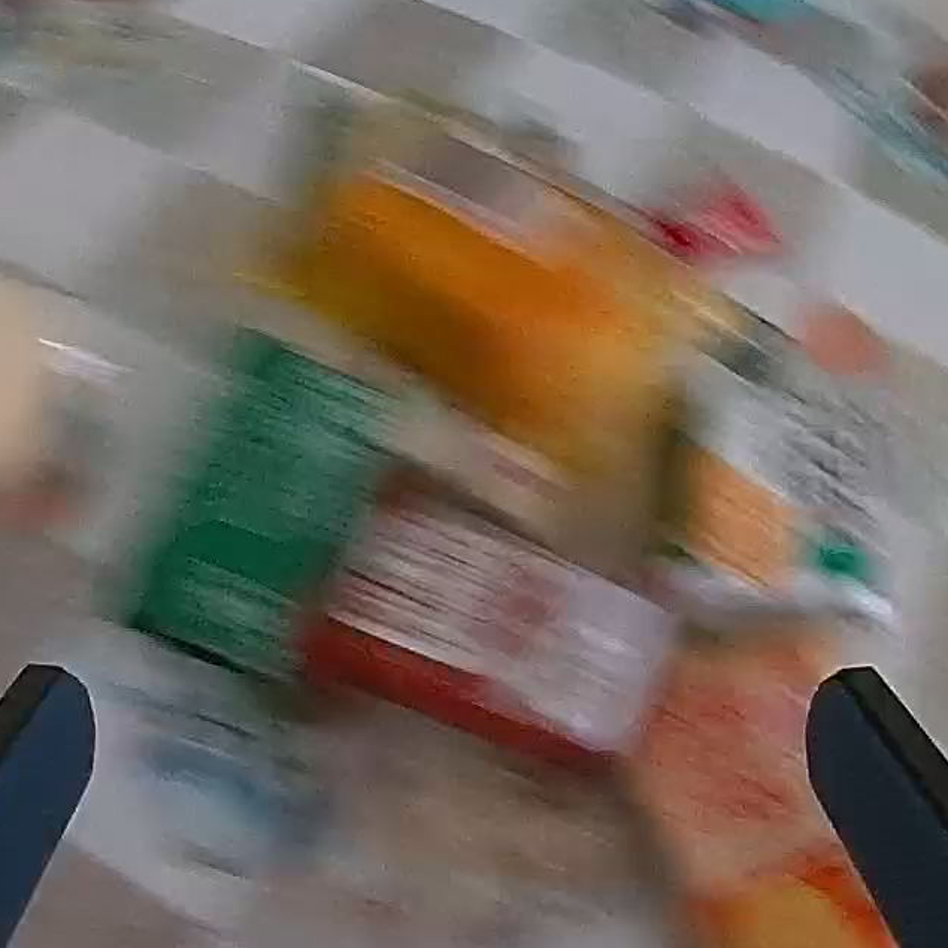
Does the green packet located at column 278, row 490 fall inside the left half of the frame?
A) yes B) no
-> A
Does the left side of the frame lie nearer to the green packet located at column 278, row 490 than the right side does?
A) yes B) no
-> A
